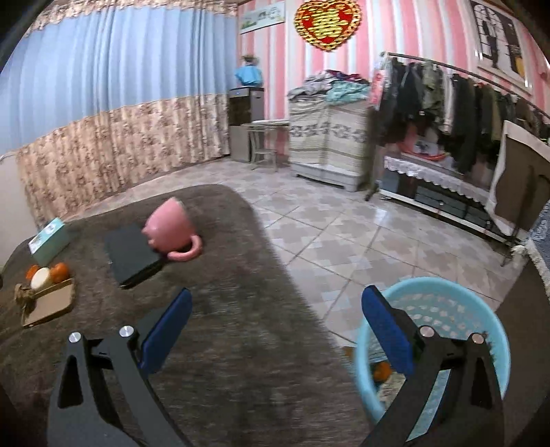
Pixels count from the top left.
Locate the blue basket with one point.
447,309
